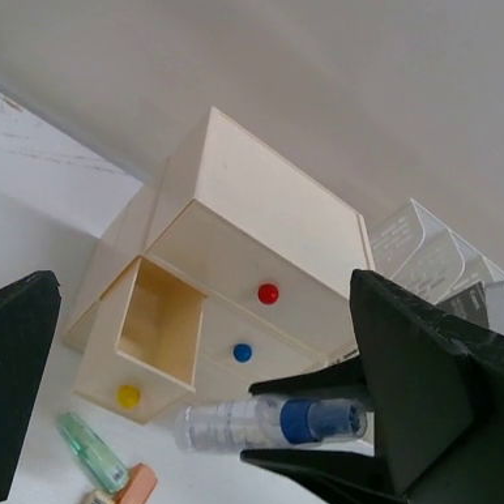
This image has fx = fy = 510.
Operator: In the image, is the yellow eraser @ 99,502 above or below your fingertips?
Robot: Below.
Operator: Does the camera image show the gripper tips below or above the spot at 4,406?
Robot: Above.
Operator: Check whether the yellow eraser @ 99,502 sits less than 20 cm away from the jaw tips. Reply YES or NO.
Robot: NO.
